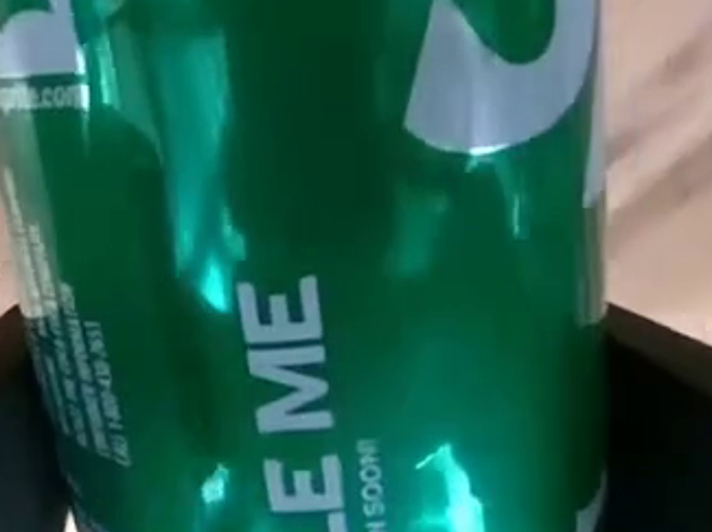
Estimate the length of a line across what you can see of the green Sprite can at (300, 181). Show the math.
Physical span ≈ 5.8 cm
Endpoints: (1, 181), (601, 181)
Apparent span = 601 − 1 = 600 px
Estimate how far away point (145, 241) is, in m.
0.062
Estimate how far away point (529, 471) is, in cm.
6.7
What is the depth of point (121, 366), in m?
0.066
